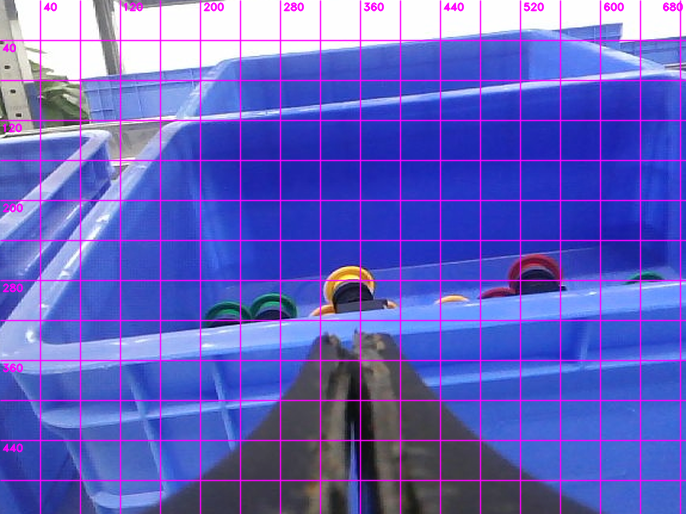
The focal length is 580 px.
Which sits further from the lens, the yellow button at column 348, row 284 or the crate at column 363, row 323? The yellow button.
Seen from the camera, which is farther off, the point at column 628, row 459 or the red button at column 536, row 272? The red button at column 536, row 272.
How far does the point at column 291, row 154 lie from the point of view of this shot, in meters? Roughly 0.491 m.
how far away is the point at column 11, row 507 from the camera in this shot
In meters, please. Roughly 0.298 m.
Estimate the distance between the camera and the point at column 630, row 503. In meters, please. Roughly 0.262 m.
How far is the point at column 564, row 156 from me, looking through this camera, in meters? Roughly 0.507 m.
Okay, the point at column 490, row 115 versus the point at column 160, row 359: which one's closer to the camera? The point at column 160, row 359.
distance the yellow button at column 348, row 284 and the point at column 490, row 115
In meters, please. Roughly 0.193 m.
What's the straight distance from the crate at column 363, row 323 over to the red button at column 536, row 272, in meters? Roughly 0.253 m.
